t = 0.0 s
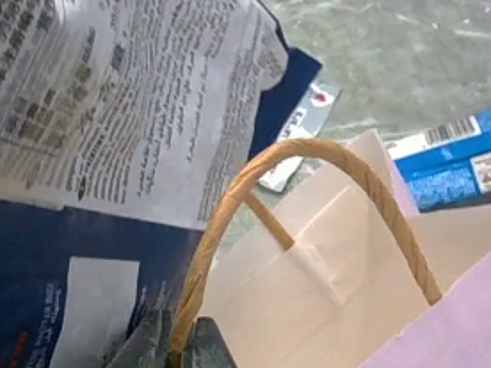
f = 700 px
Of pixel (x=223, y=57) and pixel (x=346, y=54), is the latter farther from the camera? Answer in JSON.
{"value": true}

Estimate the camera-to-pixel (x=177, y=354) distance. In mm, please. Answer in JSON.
{"value_mm": 132}

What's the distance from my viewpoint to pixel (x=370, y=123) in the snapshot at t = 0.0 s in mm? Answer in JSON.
{"value_mm": 477}

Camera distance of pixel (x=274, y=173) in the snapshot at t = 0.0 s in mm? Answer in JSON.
{"value_mm": 470}

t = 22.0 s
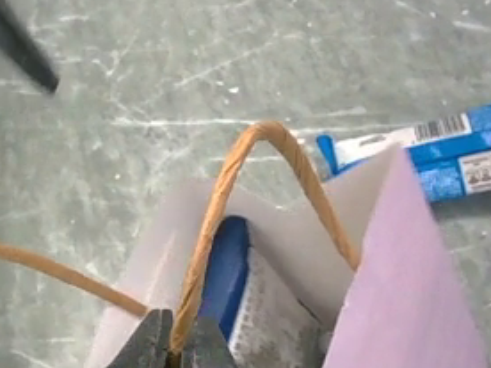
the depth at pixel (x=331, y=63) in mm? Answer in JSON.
{"value_mm": 492}

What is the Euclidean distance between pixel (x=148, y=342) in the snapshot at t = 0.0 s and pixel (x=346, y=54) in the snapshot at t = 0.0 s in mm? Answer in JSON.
{"value_mm": 413}

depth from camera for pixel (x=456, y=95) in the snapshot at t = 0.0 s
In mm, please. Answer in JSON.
{"value_mm": 467}

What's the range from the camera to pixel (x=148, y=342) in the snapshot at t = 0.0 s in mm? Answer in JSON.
{"value_mm": 127}

